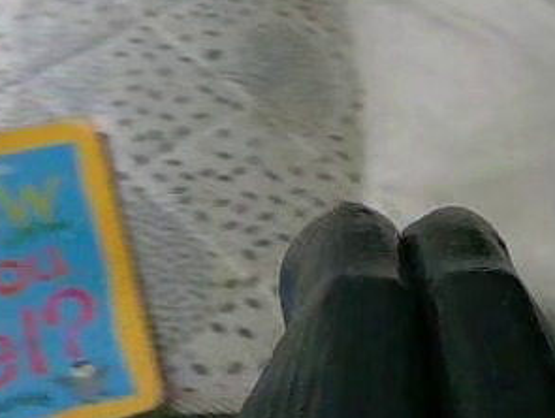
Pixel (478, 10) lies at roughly 38.8 cm from the camera.
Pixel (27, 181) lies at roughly 44.0 cm from the camera.
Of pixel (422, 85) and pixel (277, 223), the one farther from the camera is pixel (277, 223).
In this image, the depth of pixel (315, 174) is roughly 47.6 cm.
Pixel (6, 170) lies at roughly 44.4 cm from the camera.
